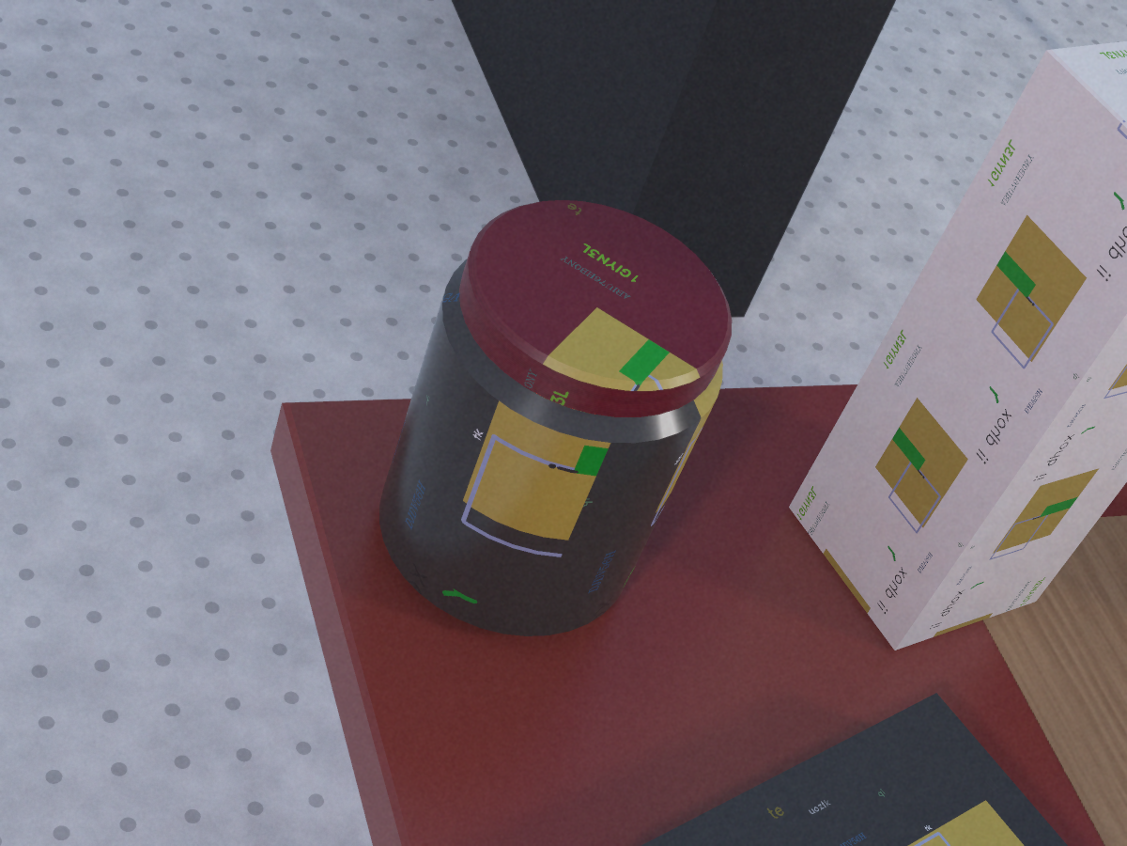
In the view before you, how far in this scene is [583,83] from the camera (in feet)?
5.679

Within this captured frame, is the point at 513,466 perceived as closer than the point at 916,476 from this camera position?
Yes

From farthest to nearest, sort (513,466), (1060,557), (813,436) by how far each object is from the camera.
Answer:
(813,436) → (1060,557) → (513,466)

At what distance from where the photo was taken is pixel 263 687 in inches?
52.51

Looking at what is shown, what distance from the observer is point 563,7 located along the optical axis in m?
1.770

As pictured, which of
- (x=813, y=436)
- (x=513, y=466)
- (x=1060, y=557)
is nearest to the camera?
(x=513, y=466)

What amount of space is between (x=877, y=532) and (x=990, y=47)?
75.16 inches

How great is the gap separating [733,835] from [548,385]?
0.144 meters

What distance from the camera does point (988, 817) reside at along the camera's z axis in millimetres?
541

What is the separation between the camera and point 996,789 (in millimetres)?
550

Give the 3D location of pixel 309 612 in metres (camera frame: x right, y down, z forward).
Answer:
(-0.205, 0.153, 1.395)

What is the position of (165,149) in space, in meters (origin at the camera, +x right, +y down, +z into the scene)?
(-0.400, -0.274, 1.739)

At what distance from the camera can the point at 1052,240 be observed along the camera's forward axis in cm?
51.5

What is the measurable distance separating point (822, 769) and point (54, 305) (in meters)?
1.166

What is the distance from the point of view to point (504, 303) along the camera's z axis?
0.495m

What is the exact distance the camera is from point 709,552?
619 millimetres

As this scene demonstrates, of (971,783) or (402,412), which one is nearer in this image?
(971,783)

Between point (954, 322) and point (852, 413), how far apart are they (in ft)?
0.205

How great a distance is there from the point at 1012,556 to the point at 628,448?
0.562ft

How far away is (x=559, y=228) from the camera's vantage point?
526 millimetres

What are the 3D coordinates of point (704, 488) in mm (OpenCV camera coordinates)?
(52, 24, 641)

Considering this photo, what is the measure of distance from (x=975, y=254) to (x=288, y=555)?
970 mm

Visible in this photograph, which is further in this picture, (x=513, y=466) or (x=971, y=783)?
(x=971, y=783)
